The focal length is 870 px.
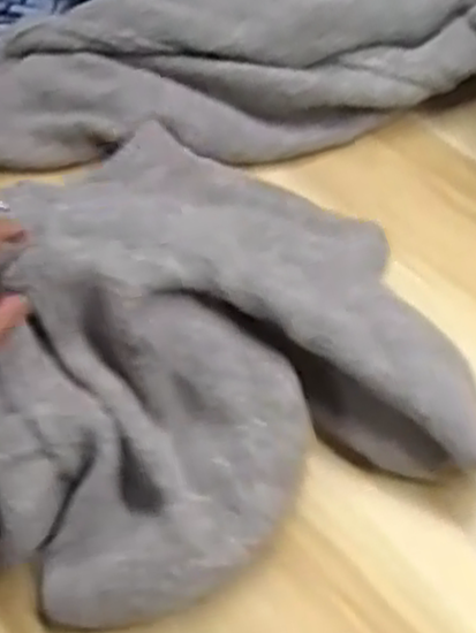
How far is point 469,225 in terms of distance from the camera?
0.783m

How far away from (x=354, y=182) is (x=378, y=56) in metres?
0.133

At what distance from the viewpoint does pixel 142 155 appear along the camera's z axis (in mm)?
776

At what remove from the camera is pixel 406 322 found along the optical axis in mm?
621

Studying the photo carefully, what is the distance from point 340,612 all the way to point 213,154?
1.435 feet

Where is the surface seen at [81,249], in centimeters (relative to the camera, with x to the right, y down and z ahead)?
(-11.4, -4.9, 64.3)

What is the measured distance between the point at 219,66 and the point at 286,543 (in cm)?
44.8

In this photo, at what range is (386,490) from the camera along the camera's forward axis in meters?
0.652

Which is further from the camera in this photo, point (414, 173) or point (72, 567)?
point (414, 173)

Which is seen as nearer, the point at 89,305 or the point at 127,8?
the point at 89,305

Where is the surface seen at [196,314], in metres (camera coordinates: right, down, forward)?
(-0.030, -0.001, 0.639)

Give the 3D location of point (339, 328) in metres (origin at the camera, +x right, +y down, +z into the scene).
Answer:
(0.075, 0.009, 0.630)

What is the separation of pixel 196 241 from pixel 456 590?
319 mm

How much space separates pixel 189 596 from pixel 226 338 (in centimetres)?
18.6

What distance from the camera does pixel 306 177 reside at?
0.824 metres

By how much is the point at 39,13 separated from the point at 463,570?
669 mm

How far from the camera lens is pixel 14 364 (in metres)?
0.656

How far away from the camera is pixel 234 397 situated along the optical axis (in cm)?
64.0

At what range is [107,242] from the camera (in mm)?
641

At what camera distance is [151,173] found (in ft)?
2.544

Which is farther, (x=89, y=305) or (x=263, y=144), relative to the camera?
(x=263, y=144)
